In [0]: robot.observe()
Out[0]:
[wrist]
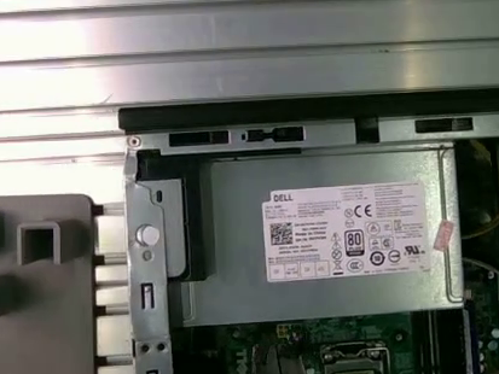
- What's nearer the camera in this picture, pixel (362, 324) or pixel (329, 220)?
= pixel (329, 220)
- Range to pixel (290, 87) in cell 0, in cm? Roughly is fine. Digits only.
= 38
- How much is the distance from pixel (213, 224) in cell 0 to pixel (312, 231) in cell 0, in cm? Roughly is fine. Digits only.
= 5
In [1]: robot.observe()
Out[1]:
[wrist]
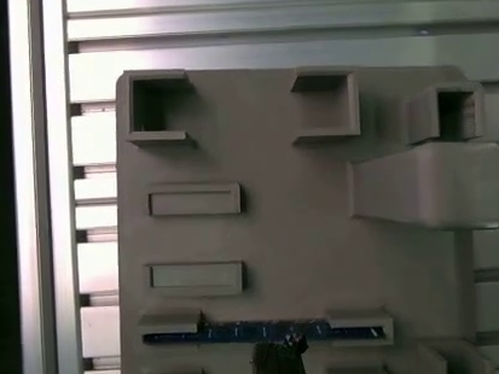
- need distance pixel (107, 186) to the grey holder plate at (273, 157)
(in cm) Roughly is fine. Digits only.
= 10
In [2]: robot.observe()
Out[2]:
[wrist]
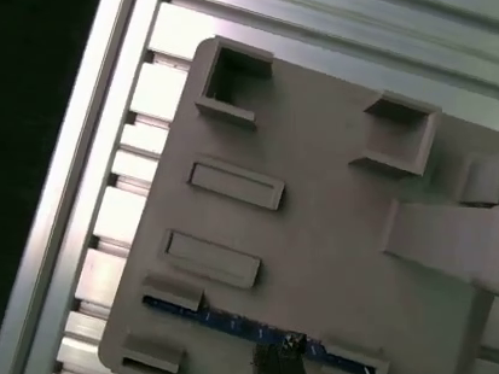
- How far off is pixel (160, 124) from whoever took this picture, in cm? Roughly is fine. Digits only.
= 30
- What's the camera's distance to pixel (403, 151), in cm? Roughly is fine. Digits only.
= 27
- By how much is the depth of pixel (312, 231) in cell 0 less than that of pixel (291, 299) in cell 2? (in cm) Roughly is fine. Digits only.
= 6
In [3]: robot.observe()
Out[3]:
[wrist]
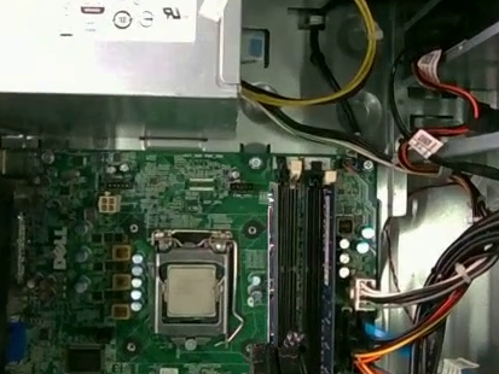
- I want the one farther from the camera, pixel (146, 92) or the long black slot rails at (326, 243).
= long black slot rails at (326, 243)
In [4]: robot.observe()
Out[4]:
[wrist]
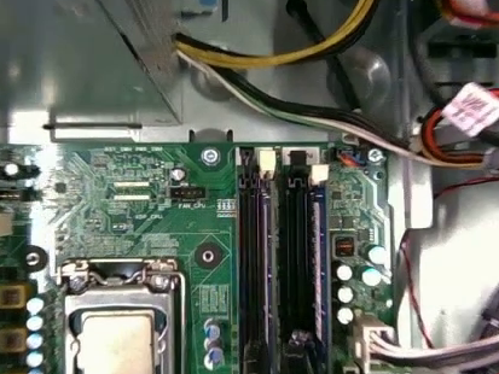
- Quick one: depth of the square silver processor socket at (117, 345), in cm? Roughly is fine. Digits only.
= 20
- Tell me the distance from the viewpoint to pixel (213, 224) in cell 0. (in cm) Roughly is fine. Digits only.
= 22
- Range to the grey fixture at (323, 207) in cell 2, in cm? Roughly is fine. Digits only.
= 29
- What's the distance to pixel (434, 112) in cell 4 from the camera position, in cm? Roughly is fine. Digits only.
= 19
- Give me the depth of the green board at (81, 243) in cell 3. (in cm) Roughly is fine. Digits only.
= 30
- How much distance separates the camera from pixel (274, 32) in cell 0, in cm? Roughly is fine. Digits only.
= 38
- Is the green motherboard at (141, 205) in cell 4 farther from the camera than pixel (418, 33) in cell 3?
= nope
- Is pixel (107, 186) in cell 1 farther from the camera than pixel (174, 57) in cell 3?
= yep
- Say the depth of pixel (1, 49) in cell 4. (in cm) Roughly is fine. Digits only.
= 10
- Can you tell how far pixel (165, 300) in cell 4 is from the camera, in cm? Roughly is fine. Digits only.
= 20
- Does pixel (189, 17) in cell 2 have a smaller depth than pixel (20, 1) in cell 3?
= nope
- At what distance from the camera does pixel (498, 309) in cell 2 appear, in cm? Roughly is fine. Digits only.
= 30
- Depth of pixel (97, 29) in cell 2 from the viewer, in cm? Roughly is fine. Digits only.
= 29
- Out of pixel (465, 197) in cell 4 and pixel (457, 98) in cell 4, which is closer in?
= pixel (457, 98) in cell 4
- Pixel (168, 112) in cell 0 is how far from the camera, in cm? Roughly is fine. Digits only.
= 21
